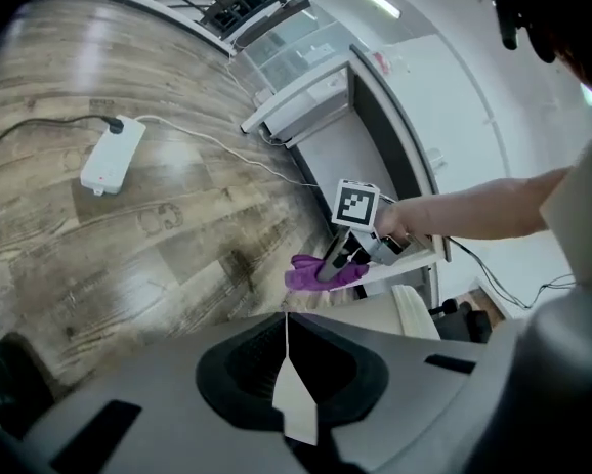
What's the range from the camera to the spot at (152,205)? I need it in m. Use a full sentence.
Looking through the camera, the spot at (152,205) is about 0.259 meters away.

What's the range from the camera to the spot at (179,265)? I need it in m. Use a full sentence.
Looking through the camera, the spot at (179,265) is about 0.279 meters away.

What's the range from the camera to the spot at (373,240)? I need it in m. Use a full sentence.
Looking through the camera, the spot at (373,240) is about 0.227 meters away.

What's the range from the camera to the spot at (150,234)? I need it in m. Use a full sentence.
Looking through the camera, the spot at (150,234) is about 0.241 meters away.

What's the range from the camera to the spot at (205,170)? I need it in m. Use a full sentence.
Looking through the camera, the spot at (205,170) is about 0.431 meters away.

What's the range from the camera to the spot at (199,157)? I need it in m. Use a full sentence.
Looking through the camera, the spot at (199,157) is about 0.422 meters away.

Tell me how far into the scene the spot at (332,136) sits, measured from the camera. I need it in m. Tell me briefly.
The depth at the spot at (332,136) is 1.266 meters.

